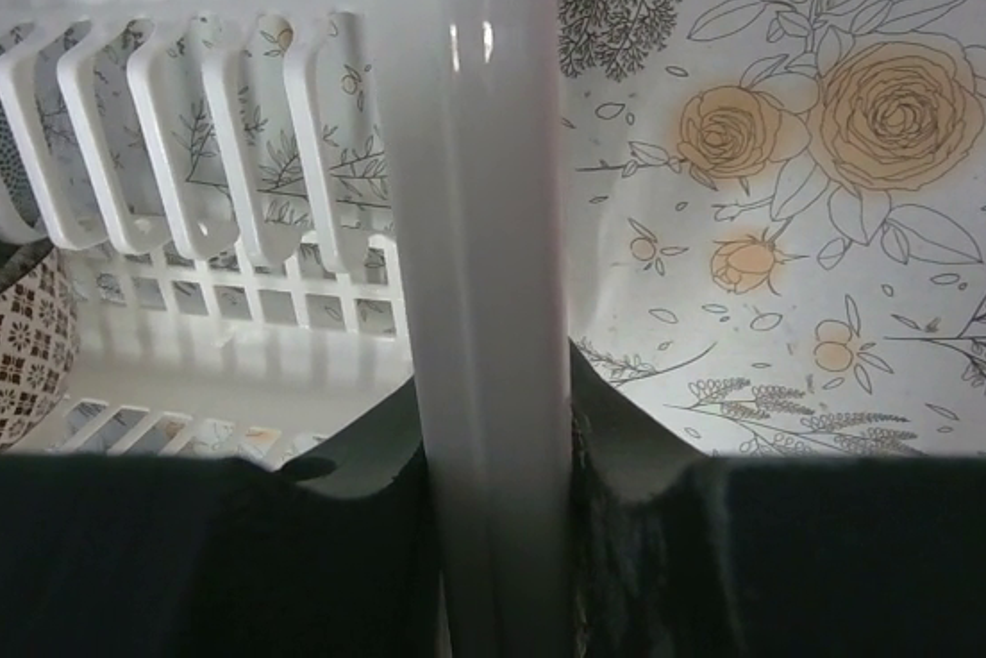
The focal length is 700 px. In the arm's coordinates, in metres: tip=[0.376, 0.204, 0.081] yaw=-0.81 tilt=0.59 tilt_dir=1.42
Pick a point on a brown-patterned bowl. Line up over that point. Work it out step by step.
Brown-patterned bowl: at (8, 335)
Going straight down, the gripper lands at: (607, 200)
Error right in the image ≈ -0.162 m
Error up in the image ≈ -0.035 m
Image right, in the arm's axes = (cos(yaw), sin(yaw)) = (cos(-0.81), sin(-0.81)) = (0.689, -0.724)
Image up, in the arm's axes = (-sin(yaw), cos(yaw)) = (0.724, 0.689)
Move = error right * image right + error up * image up = -0.162 * (0.689, -0.724) + (-0.035) * (0.724, 0.689) = (-0.137, 0.093) m
Goal = tip + move = (0.376, 0.204) + (-0.137, 0.093) = (0.239, 0.297) m
Length of the move = sqrt((-0.137)^2 + 0.093^2) = 0.166 m
Lined up already (within 0.02 m)? 0.166 >= 0.02, so no
